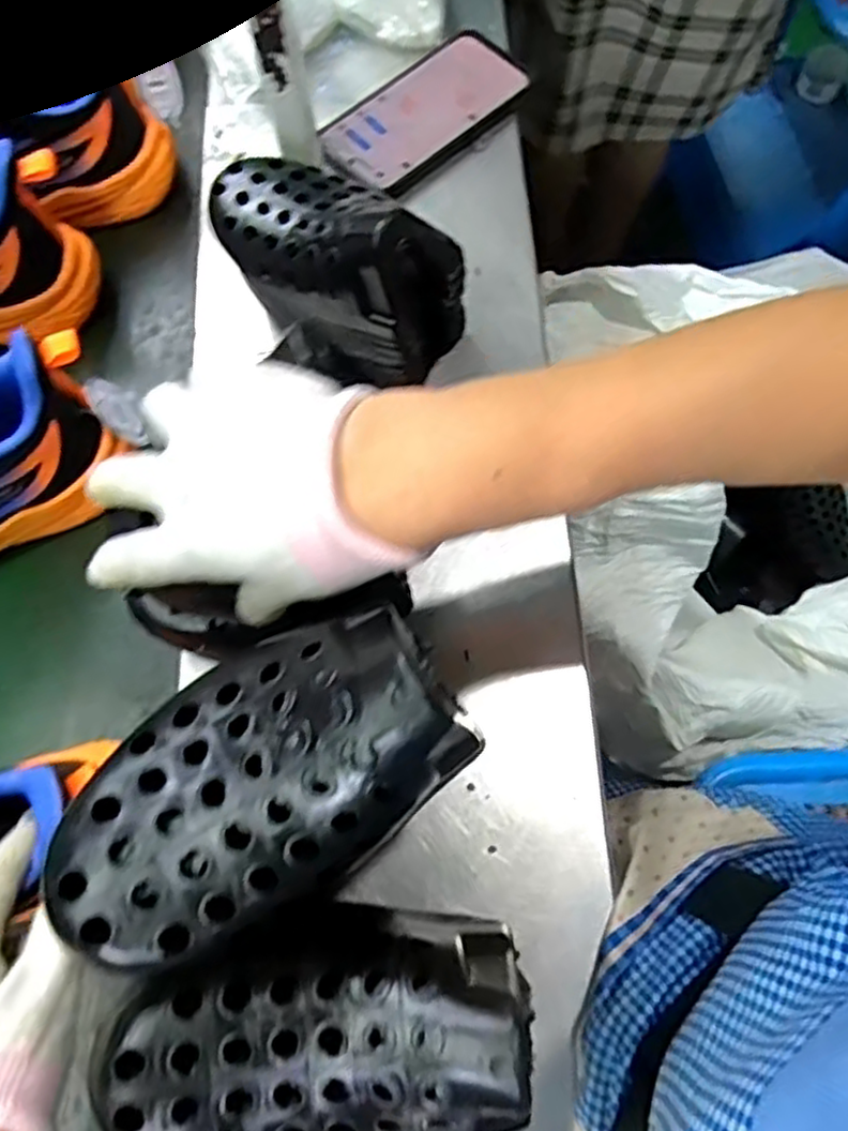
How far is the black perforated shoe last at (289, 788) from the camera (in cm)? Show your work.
Endpoints: (50, 917), (432, 678)
True size ≈ 14.3 cm
Size in pixels = sqrt((432 - 50)^2 + (917 - 678)^2) = 451 px
Focal length ≈ 740 px
Depth = focal length * true size / size in pixels = 740 * 14.3 / 451 = 23.5 cm
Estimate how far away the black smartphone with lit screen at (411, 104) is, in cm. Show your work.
Endpoints: (343, 172), (506, 54)
True size ≈ 15.3 cm
Size in pixels = sqrt((506 - 343)^2 + (172 - 54)^2) = 201 px
Depth = focal length * true size / size in pixels = 740 * 15.3 / 201 = 56.3 cm
